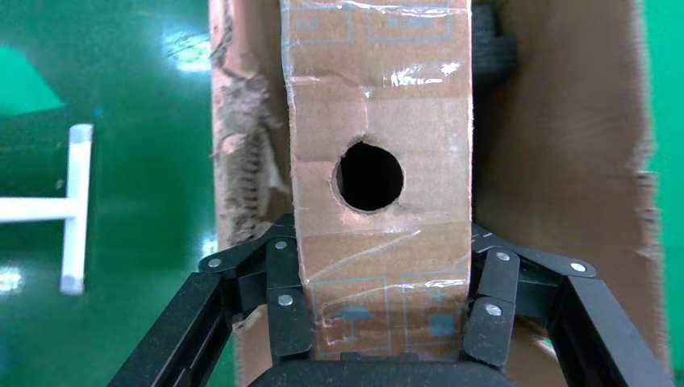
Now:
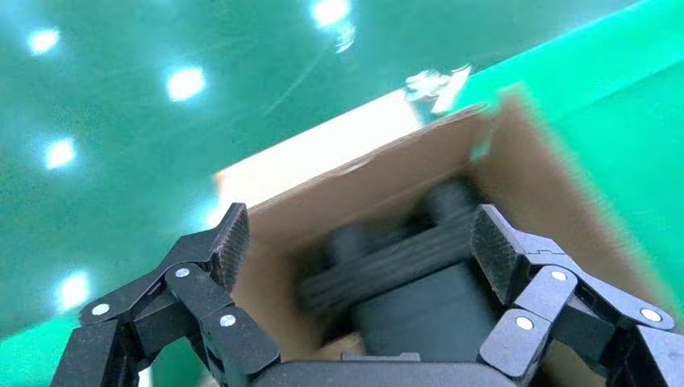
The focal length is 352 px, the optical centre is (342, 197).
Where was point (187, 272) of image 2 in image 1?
on the gripper
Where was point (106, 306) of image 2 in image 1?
on the gripper
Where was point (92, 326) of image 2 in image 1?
on the gripper
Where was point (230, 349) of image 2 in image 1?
on the gripper
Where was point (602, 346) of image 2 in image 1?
on the gripper
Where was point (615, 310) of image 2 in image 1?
on the gripper
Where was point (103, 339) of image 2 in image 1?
on the gripper
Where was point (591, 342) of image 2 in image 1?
on the gripper
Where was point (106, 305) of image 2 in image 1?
on the gripper
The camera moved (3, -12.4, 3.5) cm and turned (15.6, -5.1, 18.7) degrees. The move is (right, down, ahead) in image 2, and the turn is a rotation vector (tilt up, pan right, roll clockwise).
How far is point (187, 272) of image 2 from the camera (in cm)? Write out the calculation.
Match in image 1: it moves with the camera, so can't triangulate
Depth: about 10.6 cm
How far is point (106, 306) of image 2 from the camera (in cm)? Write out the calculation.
Match in image 1: it moves with the camera, so can't triangulate
Depth: about 9.3 cm
